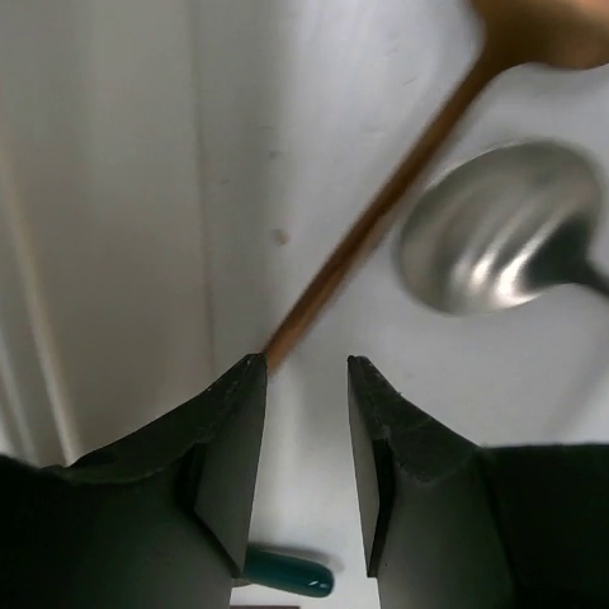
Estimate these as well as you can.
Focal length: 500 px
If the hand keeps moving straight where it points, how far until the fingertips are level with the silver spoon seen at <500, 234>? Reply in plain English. Depth-wise, along the approach, the silver spoon seen at <500, 234> lies in front of the fingers by 2.0 cm.
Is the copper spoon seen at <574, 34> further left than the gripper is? No
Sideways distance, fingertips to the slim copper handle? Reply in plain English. Taken left-right from the claw, the slim copper handle is located 2.1 cm right.
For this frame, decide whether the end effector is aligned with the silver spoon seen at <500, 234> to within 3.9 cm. No
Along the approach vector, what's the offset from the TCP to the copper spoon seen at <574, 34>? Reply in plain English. Only counting the approach direction, the copper spoon seen at <574, 34> is forward of the fingertip plane by 3.2 cm.
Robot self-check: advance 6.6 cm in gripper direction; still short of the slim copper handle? No
